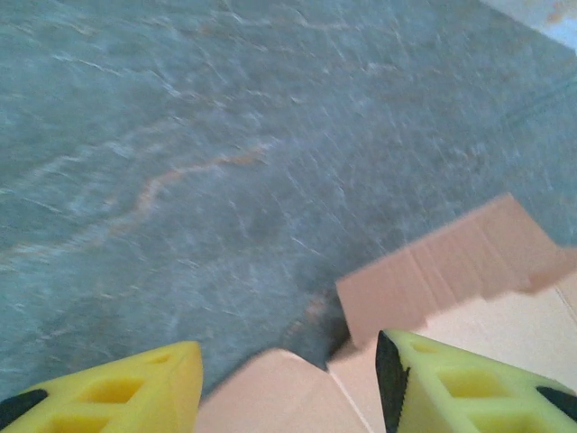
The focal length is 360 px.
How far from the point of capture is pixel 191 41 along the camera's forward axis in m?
0.219

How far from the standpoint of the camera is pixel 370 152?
0.270 metres

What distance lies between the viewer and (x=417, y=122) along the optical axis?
1.016ft

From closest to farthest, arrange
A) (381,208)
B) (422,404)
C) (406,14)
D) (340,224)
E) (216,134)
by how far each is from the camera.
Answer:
(422,404) < (216,134) < (340,224) < (381,208) < (406,14)

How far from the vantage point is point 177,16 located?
0.218m

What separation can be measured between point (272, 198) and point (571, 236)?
0.371 meters

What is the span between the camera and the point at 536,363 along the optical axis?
214 millimetres

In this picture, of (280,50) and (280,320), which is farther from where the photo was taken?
(280,50)

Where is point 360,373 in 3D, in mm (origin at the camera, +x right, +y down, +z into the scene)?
(45, 92, 208)

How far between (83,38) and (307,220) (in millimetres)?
160

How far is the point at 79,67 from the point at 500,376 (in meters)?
0.215

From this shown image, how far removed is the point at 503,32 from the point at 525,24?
0.258 ft

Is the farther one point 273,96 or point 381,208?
point 381,208

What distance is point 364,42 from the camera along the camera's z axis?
11.93 inches

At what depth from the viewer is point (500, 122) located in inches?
15.09

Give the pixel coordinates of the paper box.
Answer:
[451,262]

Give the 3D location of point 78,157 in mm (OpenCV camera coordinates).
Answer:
(-99, -29, 170)

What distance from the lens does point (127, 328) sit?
16.1cm
